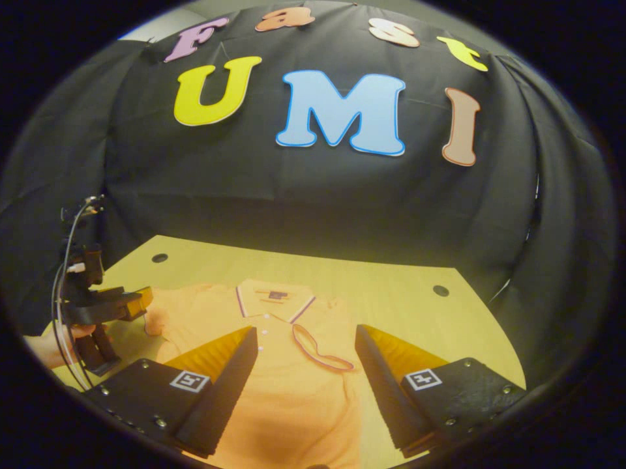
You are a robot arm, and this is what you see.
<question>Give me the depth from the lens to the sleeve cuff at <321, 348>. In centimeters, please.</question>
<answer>29.6 cm</answer>
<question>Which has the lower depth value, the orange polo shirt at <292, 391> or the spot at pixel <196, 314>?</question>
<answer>The orange polo shirt at <292, 391></answer>
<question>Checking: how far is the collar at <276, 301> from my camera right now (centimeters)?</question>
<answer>40.4 cm</answer>
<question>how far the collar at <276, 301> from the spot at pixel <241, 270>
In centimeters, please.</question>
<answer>15.6 cm</answer>
